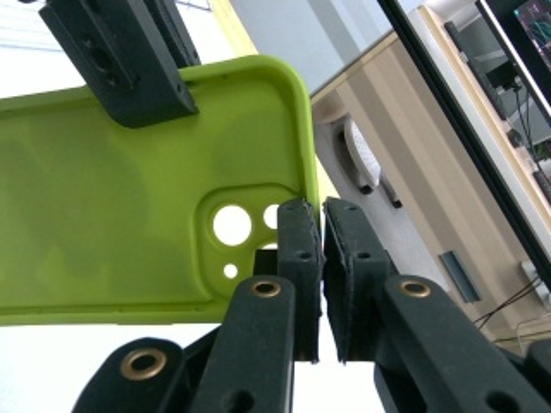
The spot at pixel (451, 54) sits 4.0 feet from the camera.
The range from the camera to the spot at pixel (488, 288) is 4.4 feet.
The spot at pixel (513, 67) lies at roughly 4.9 feet from the camera.
